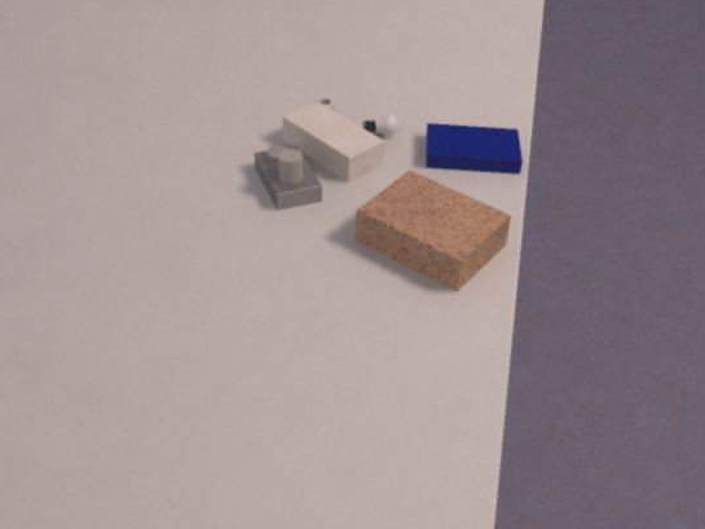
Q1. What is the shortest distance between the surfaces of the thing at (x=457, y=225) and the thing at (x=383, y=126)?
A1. 10 centimeters

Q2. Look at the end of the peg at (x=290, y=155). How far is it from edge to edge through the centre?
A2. 2 centimeters

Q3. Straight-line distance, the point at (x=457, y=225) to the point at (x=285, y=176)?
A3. 16 centimeters

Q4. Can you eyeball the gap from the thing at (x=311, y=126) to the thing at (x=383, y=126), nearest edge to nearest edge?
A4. 2 centimeters

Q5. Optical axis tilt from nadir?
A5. 50°

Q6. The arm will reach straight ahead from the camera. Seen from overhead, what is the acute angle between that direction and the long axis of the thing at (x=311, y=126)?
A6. 45°

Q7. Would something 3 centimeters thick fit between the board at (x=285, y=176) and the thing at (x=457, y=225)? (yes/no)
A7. yes

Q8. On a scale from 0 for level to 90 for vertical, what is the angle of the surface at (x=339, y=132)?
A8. 0°

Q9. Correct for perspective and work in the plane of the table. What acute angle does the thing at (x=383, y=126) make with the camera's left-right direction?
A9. 11°

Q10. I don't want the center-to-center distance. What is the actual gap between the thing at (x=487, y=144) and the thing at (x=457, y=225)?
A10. 5 centimeters

